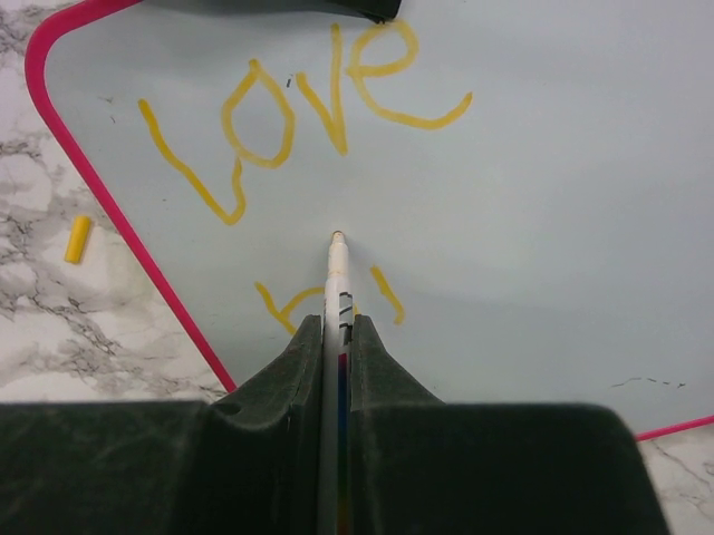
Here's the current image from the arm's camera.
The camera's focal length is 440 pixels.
Question: Is the spot at (x=600, y=483) in front of the spot at (x=105, y=132), as seen from the camera?
Answer: Yes.

Question: What is the distance between the camera and the spot at (x=629, y=162)? In mm, please. A rough figure will do.
Answer: 178

Question: Judging by depth only, is the spot at (x=460, y=37) nearer to the viewer than the spot at (x=273, y=256)?
Answer: Yes.

Question: Is it the spot at (x=276, y=139) or the spot at (x=238, y=414) that's closer to the camera?
Answer: spot at (x=238, y=414)

Question: what is distance between the spot at (x=105, y=132) and the spot at (x=629, y=162)
In mm, please. A rough figure will do.
Answer: 206

Question: What is the direct line distance between the spot at (x=238, y=414) and the spot at (x=600, y=483)? In mm, please. A rough figure will do.
Answer: 57

